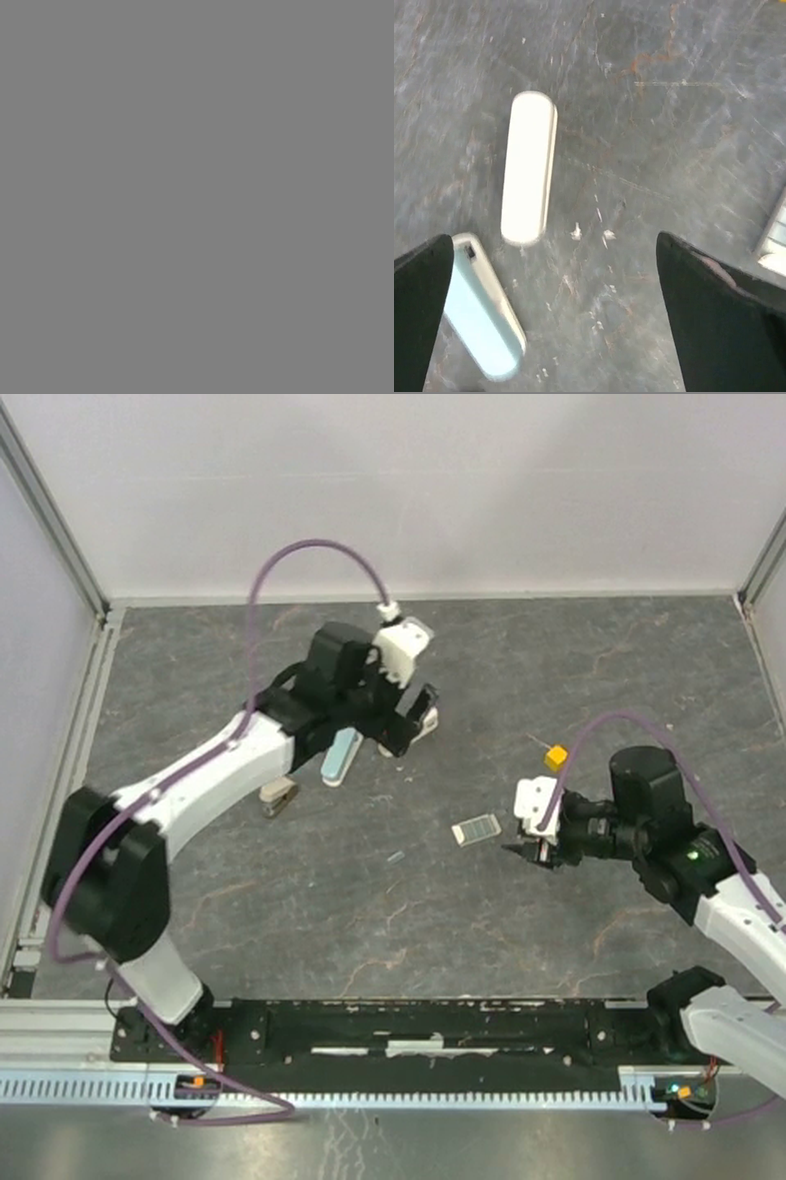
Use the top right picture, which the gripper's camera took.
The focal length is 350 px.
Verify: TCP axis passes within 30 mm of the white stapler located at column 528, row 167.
no
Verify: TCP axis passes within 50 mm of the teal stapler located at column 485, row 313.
no
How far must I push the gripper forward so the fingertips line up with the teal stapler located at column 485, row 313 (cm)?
It's 1 cm.
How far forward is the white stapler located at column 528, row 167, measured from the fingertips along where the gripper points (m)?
Roughly 0.09 m.
